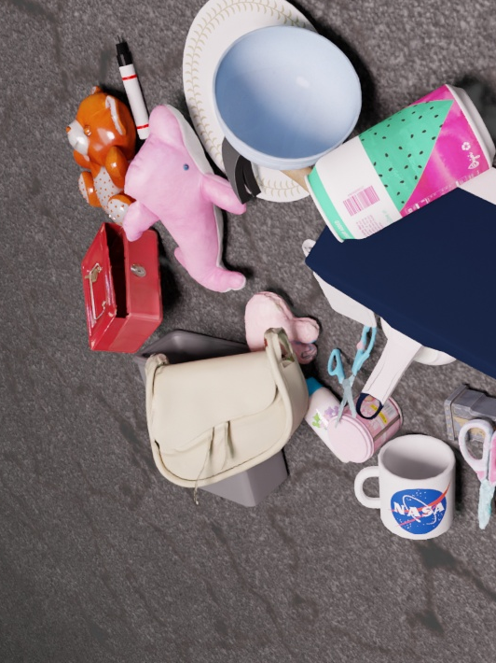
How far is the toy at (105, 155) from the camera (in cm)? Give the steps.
Edge pixels: (92, 90), (122, 222)
Actual size ≈ 18.3 cm
Size in the image = √((122 − 92)² + (222 − 90)²) = 135 px
Focal length ≈ 860 px
Distance from the camera = focal length × actual size ÷ size in the image = 860 × 18.3 ÷ 135 = 116.6 cm
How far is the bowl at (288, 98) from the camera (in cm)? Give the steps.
Edge pixels: (214, 98), (362, 98)
Actual size ≈ 15.1 cm
Size in the image = 362 − 214 = 148 px
Distance from the camera = focal length × actual size ÷ size in the image = 860 × 15.1 ÷ 148 = 87.7 cm
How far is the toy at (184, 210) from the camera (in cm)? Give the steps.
Edge pixels: (143, 144), (241, 289)
Actual size ≈ 22.2 cm
Size in the image = √((241 − 143)² + (289 − 144)²) = 175 px
Distance from the camera = focal length × actual size ÷ size in the image = 860 × 22.2 ÷ 175 = 109.1 cm
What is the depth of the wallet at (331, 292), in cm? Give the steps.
Edge pixels: (302, 242), (372, 327)
Actual size ≈ 12.7 cm
Size in the image = √((372 − 302)² + (327 − 242)²) = 110 px
Distance from the camera = focal length × actual size ÷ size in the image = 860 × 12.7 ÷ 110 = 99.3 cm
